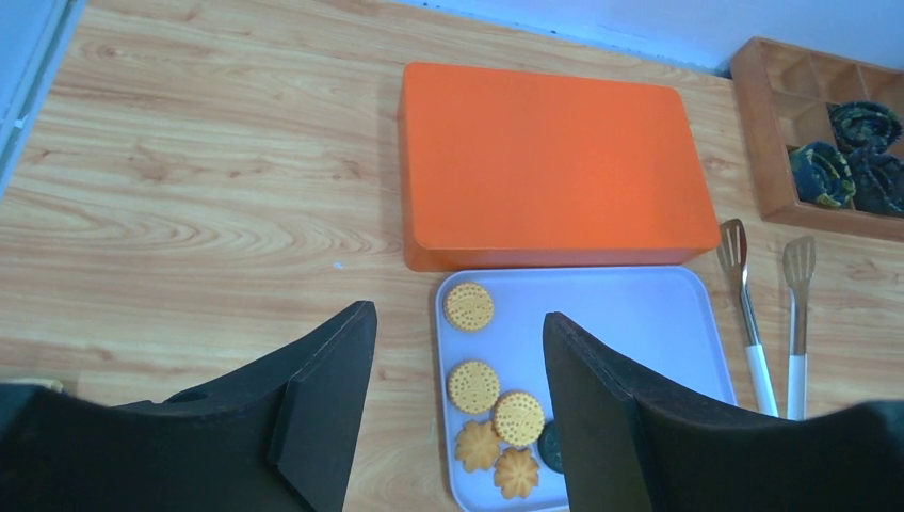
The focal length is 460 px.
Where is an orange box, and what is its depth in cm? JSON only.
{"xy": [553, 180], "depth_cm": 44.4}
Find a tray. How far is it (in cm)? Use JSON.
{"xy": [642, 306], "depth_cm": 49.6}
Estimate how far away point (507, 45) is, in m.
0.580
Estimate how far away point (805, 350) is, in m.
0.503
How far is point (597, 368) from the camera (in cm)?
9.4
